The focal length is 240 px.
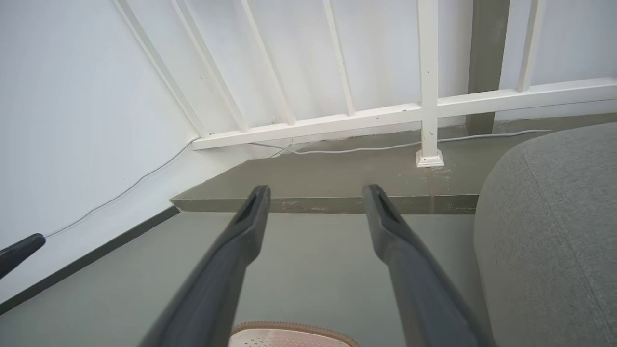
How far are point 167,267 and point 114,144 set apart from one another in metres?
0.47

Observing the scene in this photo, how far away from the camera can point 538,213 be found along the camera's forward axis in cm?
24.9

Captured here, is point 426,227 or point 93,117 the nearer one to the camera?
point 426,227

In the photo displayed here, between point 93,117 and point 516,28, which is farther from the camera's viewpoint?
point 93,117

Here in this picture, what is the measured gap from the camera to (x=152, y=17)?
70.6cm

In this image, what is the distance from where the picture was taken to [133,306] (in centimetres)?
69.5

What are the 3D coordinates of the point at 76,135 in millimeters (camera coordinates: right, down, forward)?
(-758, -123, 745)

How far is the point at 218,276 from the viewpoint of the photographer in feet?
0.22

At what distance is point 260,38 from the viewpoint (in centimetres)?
59.7

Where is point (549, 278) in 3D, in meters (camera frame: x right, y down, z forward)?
(0.229, 0.100, 0.212)

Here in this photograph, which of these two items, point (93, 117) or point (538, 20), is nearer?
point (538, 20)

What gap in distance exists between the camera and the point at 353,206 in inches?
27.51

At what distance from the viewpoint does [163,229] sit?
0.97 metres

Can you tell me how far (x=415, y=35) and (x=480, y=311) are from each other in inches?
28.94

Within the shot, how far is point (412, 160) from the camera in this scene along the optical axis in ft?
2.37

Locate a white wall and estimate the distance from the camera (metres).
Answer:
(73, 144), 0.748 metres

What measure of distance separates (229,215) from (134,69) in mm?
583

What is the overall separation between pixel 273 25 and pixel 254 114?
1.204 feet
